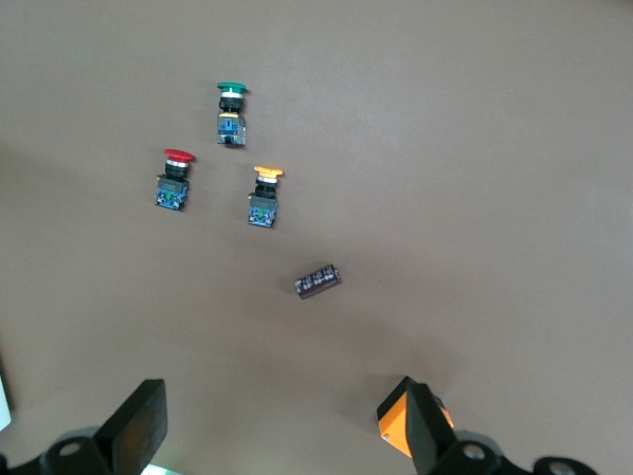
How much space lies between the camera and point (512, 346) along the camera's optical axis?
0.602m

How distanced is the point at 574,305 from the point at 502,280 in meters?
0.113

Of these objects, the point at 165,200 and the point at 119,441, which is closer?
the point at 119,441

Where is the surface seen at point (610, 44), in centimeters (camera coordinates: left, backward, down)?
(-37.8, -52.6, -24.8)

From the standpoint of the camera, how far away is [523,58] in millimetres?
532

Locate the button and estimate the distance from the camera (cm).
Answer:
(232, 108), 53.1 cm

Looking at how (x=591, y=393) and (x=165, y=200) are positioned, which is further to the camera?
(x=591, y=393)

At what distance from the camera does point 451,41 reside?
532mm

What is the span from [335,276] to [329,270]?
0.040 ft

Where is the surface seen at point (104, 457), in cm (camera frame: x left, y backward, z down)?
(5.9, -11.1, 6.1)

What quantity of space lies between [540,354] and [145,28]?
2.370ft

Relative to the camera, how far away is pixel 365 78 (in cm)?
54.3

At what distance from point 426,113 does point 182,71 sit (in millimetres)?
331

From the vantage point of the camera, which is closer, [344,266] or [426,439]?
[426,439]

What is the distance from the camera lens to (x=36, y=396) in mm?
645

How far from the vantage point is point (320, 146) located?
561mm

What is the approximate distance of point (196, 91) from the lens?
0.554 meters

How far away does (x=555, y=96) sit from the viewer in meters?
0.539
